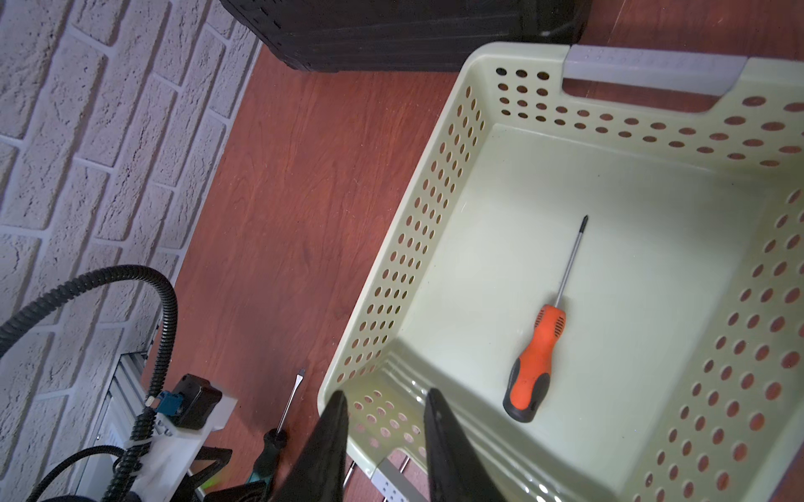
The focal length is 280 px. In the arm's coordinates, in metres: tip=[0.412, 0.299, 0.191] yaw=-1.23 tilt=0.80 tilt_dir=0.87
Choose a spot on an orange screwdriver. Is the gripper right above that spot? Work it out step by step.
Orange screwdriver: at (532, 360)
Going straight down, the gripper lands at: (484, 350)
Offset right in the image ≈ 0.039 m
Offset up in the image ≈ -0.002 m
Image right, in the arm's axes = (cos(yaw), sin(yaw)) = (cos(-1.23), sin(-1.23)) = (0.334, -0.942)
Image up, in the arm's axes = (-sin(yaw), cos(yaw)) = (0.942, 0.334)
Move = offset right · image right + offset up · image up = 0.039 · (0.334, -0.942) + (-0.002) · (0.942, 0.334) = (0.011, -0.037) m
Target = tip + move = (0.412, 0.299) + (0.011, -0.037) = (0.423, 0.262) m
Distance to move = √(0.011² + (-0.037)²) = 0.039 m
Lined up (within 0.02 m)? 0.039 ≥ 0.02, so no
